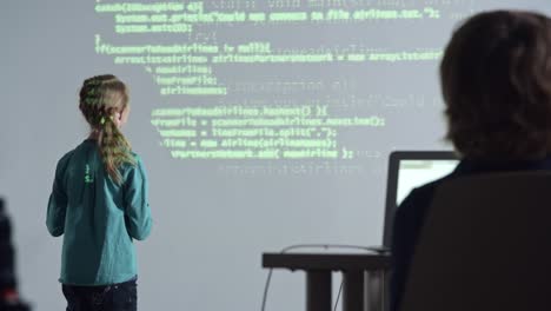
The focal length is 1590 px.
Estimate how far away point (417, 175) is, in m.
4.184
